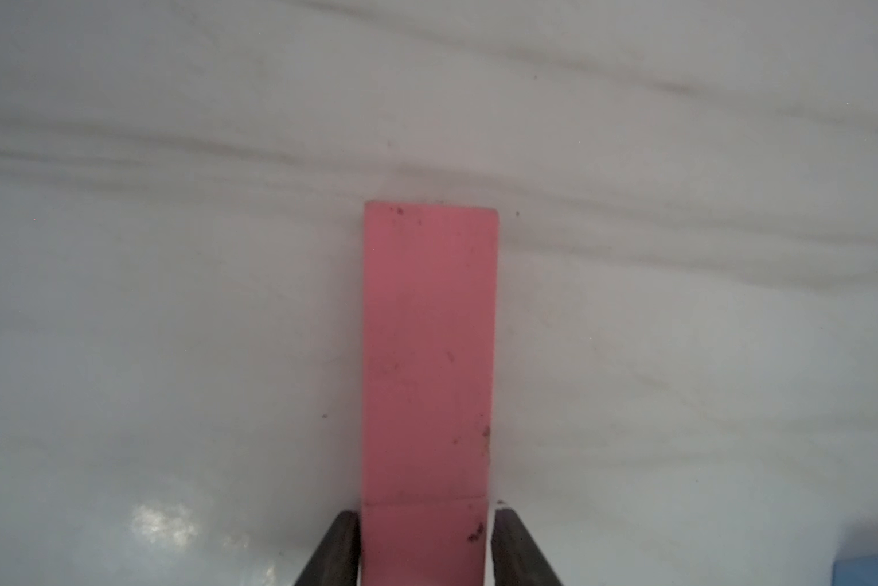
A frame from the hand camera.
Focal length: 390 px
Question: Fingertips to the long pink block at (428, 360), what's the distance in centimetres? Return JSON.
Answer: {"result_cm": 4.5}

